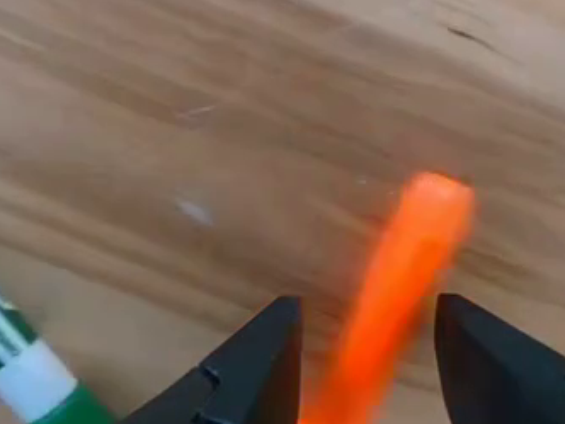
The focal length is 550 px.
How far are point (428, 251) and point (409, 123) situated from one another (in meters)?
0.03

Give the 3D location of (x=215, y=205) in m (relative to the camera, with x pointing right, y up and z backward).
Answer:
(-0.012, 0.001, -0.105)

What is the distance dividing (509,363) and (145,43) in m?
0.08

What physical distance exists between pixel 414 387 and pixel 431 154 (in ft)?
0.17

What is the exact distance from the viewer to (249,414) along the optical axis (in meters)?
0.06

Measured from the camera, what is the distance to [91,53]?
0.10 meters

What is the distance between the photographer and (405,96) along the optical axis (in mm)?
103

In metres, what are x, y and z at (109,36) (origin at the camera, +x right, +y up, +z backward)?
(-0.029, 0.030, -0.098)

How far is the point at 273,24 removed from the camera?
0.324ft

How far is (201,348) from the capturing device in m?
0.11

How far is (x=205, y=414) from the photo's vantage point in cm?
6.2

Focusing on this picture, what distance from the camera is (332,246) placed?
10.8 centimetres

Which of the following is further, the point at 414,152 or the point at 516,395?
the point at 414,152

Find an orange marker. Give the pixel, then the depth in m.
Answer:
(383, 315), 0.110 m

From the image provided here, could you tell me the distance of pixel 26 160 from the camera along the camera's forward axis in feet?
0.33

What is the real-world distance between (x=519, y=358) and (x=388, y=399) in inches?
1.90

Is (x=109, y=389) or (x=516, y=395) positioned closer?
(x=516, y=395)
